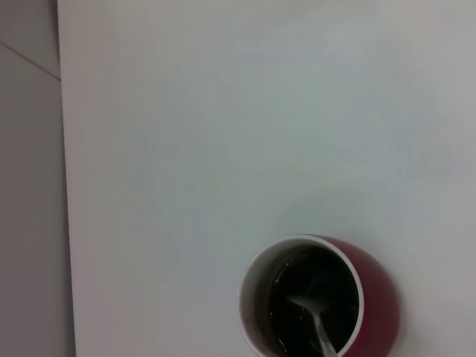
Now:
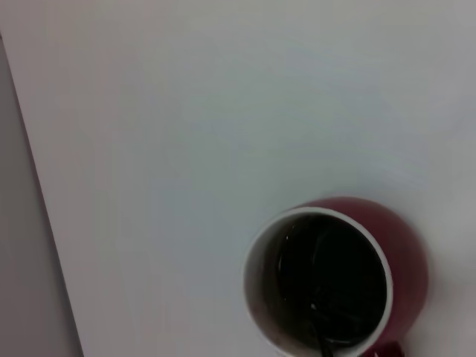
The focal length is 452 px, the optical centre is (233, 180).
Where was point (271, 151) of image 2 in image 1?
[278, 199]
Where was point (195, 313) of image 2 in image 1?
[189, 337]
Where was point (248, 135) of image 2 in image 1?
[260, 184]
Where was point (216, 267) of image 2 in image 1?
[215, 296]
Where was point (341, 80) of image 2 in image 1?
[343, 148]
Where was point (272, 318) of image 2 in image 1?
[259, 332]
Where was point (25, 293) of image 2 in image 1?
[37, 300]
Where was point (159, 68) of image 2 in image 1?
[193, 121]
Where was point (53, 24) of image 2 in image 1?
[109, 76]
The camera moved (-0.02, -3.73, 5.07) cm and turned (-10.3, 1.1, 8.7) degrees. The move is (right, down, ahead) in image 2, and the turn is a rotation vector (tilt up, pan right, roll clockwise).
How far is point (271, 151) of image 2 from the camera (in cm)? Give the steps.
Match in image 1: (278, 199)
Lens distortion: small
Corrected for the turn = (278, 199) rotated by (10.3, -1.1, -8.7) degrees = (266, 111)
Shift in y = 111 - 151 = -40 px
Pixels from centre = 111 - 180 = -69 px
Depth = (focal length · move down - pixels from centre · move ahead) / shift = (452 · (-3.73) - (-69) · 5.07) / (-40) = (-1685.96 - (-349.83)) / (-40) = -1336.13 / (-40) = 33.4 cm
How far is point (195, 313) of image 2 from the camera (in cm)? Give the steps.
Match in image 1: (189, 337)
Lens distortion: small
Corrected for the turn = (189, 337) rotated by (10.3, -1.1, -8.7) degrees = (200, 256)
Shift in y = 256 - 313 = -57 px
Pixels from centre = 256 - 180 = 76 px
Depth = (focal length · move down - pixels from centre · move ahead) / shift = (452 · (-3.73) - 76 · 5.07) / (-57) = (-1685.96 - 385.32) / (-57) = -2071.28 / (-57) = 36.3 cm
